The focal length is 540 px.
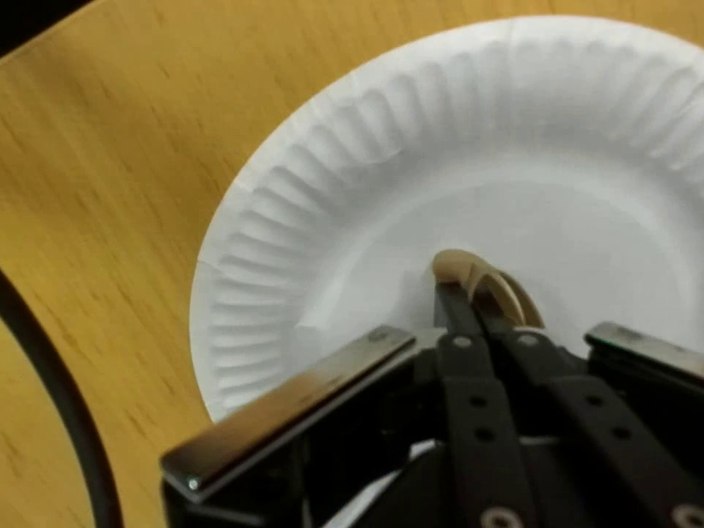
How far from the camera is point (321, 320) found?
8.11 inches

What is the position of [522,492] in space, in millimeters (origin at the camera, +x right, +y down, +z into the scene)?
(23, 31, 71)

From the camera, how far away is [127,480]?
0.25m

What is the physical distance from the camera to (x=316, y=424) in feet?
0.32

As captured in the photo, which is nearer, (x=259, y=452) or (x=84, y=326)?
(x=259, y=452)

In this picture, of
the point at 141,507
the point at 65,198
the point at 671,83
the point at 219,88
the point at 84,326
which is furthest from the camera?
the point at 141,507

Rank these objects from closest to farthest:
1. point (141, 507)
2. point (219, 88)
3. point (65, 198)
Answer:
1. point (219, 88)
2. point (65, 198)
3. point (141, 507)

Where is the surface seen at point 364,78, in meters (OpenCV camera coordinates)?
(0.004, -0.055, 0.160)

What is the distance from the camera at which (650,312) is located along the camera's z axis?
0.19m

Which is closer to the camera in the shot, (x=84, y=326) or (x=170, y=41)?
(x=170, y=41)

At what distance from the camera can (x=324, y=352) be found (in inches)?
8.29

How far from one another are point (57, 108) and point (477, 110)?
13.7 cm

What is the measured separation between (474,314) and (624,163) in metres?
0.07

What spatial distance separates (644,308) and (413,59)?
4.78 inches

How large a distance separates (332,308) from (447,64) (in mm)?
96

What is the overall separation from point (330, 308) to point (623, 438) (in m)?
0.13

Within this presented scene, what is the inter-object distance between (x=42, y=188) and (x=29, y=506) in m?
0.16

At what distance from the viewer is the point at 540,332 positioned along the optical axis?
0.424ft

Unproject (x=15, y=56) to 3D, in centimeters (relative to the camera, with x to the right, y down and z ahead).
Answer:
(-10.7, -6.6, 17.6)

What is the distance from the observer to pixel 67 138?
0.611 feet

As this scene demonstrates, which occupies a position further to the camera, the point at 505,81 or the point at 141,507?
the point at 141,507

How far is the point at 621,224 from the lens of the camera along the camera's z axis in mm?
182

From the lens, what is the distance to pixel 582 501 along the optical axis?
0.256ft
